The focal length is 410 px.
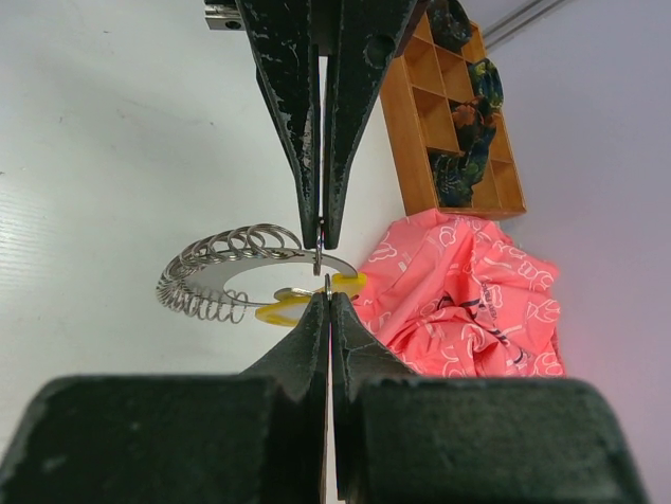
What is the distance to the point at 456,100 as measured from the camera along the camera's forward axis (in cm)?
63.3

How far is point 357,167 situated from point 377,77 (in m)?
0.390

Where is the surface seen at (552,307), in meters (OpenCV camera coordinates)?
(0.317, 0.081, 0.597)

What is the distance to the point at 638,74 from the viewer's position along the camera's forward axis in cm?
60.1

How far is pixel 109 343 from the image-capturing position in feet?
0.958

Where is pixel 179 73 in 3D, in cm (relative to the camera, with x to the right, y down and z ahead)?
(-14.3, -16.3, 37.6)

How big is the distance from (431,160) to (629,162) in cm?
30.6

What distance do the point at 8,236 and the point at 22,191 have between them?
1.31 inches

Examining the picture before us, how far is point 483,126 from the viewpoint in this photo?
619mm

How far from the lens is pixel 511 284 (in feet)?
1.930

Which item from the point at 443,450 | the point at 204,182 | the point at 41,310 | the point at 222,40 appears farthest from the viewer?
the point at 222,40

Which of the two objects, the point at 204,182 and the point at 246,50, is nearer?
the point at 204,182

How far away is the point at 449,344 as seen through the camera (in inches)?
16.91

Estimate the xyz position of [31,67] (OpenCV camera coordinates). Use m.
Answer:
(-0.222, -0.135, 0.299)

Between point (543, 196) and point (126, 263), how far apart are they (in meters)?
0.636

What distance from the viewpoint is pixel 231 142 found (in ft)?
1.298

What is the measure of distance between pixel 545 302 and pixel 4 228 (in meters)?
0.621

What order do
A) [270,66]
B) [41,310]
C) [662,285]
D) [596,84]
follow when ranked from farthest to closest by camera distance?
1. [596,84]
2. [662,285]
3. [41,310]
4. [270,66]

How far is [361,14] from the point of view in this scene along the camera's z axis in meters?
0.104

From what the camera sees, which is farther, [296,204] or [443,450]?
[296,204]

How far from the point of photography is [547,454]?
0.030m

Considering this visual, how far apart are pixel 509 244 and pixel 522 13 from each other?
0.431 meters
